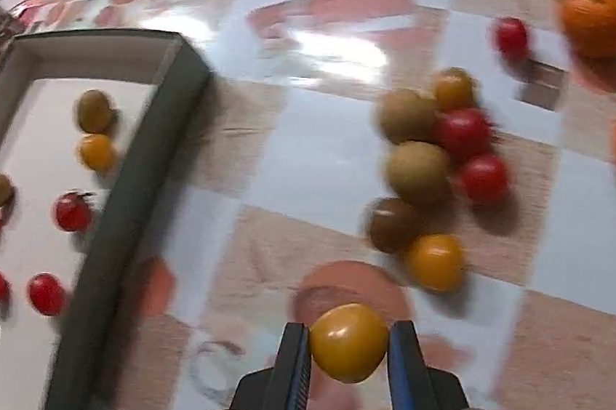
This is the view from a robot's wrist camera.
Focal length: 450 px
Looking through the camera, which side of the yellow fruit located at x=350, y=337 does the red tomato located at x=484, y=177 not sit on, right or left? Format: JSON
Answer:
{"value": "left"}
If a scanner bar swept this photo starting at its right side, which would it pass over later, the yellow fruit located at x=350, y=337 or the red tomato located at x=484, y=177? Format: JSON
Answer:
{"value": "the yellow fruit"}
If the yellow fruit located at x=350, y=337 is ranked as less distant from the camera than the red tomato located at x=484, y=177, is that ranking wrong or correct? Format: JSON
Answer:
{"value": "correct"}
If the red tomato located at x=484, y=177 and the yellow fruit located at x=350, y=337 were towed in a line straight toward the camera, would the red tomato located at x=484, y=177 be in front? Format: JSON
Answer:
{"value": "no"}
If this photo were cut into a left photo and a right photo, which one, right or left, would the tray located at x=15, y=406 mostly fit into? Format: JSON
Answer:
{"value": "left"}
